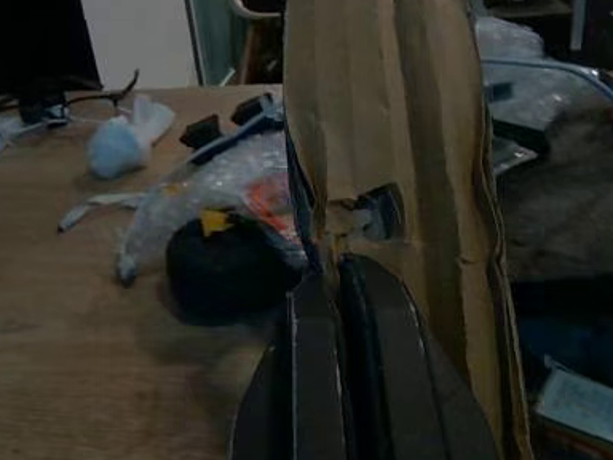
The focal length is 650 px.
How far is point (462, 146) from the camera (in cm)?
13.4
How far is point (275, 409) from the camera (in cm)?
7.6
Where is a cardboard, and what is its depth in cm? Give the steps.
Pixel: (387, 109)
Edges: (313, 213), (494, 184)
Span in pixels = sqrt((494 - 313)^2 + (213 - 184)^2) = 183 px
Physical span: about 3.8 cm
Distance = focal length * physical span / span in pixels = 650 * 3.8 / 183 = 13.5 cm
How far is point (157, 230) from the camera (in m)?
0.405
